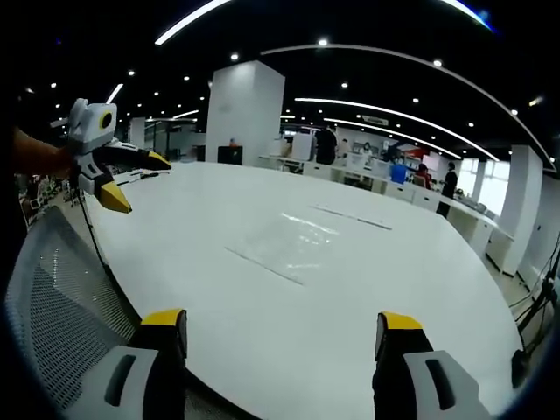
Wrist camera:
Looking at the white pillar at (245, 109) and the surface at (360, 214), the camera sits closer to the surface at (360, 214).
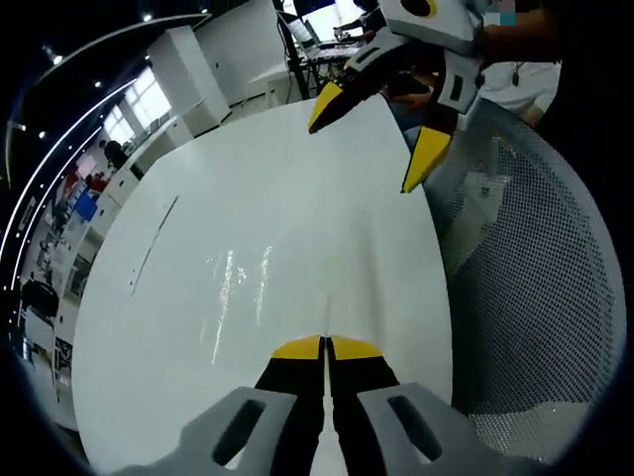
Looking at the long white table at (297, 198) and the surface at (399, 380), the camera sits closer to the surface at (399, 380).
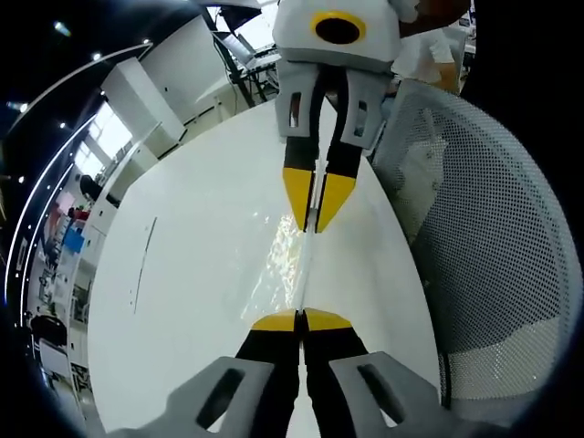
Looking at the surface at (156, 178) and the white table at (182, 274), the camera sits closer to the white table at (182, 274).
